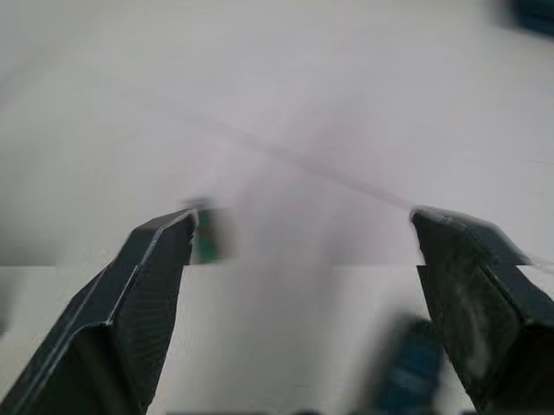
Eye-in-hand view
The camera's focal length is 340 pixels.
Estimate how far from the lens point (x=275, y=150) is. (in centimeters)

28.1

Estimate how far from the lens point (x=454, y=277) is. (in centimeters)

7.6

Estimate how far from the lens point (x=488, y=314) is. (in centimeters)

6.3

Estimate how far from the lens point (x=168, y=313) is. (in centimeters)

8.0

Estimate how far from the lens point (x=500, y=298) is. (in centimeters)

6.0

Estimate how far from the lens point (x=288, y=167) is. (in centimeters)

27.1

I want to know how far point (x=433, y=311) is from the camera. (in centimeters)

8.6

